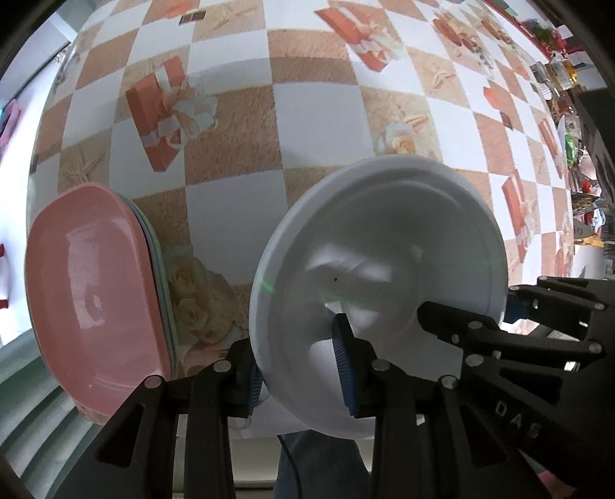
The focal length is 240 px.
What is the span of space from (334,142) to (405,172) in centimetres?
7.3

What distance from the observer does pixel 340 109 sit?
13.3 centimetres

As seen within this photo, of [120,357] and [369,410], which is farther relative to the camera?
[120,357]

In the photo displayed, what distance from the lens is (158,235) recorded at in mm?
126

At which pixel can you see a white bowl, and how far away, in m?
(384, 261), 0.126 m

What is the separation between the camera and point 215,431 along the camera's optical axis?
46mm

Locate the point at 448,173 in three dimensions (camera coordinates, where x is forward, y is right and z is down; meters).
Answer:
(0.078, 0.060, -0.036)

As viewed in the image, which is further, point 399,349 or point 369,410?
point 399,349

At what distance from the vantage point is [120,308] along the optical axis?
0.389ft

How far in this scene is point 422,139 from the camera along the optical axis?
0.472ft

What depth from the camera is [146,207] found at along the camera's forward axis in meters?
0.12

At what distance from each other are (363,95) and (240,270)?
0.15 meters

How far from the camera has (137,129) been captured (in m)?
0.11

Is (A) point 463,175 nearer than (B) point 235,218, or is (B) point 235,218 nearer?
(B) point 235,218

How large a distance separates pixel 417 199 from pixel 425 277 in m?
0.05

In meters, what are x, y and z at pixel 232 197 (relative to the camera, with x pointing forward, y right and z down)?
(0.130, -0.041, -0.038)

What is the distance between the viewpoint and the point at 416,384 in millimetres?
65

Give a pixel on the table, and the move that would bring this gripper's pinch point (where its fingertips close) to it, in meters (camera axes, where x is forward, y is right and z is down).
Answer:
[316, 114], offset (0.001, 0.009, -0.130)

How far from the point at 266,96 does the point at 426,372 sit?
19.7 centimetres
